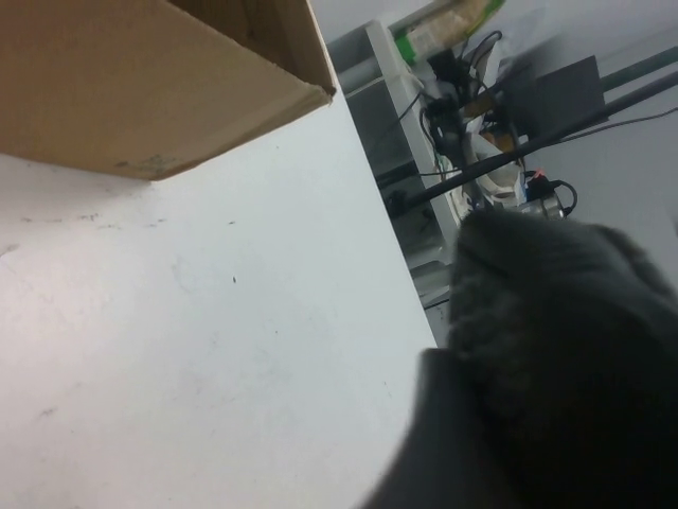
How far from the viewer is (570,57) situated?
6.611ft

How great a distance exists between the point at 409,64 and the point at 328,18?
0.238 meters

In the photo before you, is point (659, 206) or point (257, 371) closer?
point (257, 371)

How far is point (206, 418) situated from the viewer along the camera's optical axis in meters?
0.356

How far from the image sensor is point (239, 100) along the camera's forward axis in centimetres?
28.9

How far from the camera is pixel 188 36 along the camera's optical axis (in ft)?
0.708

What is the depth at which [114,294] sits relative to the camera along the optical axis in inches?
12.86

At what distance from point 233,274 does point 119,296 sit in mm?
114

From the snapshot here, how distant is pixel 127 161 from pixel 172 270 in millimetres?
70

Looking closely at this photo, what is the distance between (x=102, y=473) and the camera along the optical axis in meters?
0.282

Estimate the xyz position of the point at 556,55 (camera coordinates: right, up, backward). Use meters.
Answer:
(0.668, 0.643, -1.957)

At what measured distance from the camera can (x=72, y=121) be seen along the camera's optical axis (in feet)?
0.860

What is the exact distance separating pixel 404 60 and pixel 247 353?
1078mm

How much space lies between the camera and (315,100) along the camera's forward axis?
12.61 inches

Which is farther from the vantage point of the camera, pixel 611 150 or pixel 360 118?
pixel 611 150

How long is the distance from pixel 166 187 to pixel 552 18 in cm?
155.5

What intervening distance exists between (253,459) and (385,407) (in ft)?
0.751

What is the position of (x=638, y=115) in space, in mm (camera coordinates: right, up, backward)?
(1073, 544, -2297)

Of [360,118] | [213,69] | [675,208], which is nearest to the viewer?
[213,69]

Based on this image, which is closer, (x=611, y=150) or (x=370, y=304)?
(x=370, y=304)

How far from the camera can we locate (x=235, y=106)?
0.968 ft

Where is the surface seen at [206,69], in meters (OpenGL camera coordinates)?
(-0.049, 0.076, -0.246)

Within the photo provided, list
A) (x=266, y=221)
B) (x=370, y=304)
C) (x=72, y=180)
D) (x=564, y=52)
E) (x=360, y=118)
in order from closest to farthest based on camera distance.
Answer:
1. (x=72, y=180)
2. (x=266, y=221)
3. (x=370, y=304)
4. (x=360, y=118)
5. (x=564, y=52)
